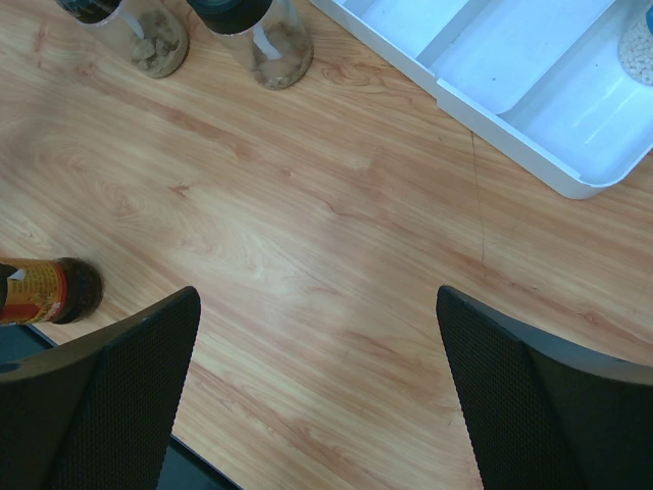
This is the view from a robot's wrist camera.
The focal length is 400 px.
(1) Still short of the white tray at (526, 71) after the jaws advance 29 cm straight ahead? True or false?
Solution: False.
(2) Under 50 cm from my fingertips to the jar at (263, 35)? True or false?
Solution: True.
(3) After a 10 cm push forward along its pointing axis, is the end effector still shy of the plastic-wrapped black cap at (222, 15)? True or false?
Solution: True.
(4) L/R offset to the plastic-wrapped black cap at (222, 15) from the tips? Use centimetres. Leave out the unit. Use signs: + is right.
Solution: -6.7
(5) To get my fingers lined up with the white tray, which way and how far do I move sideways? Use centimetres. Leave out the unit. Use signs: + is right.
Solution: +15.9
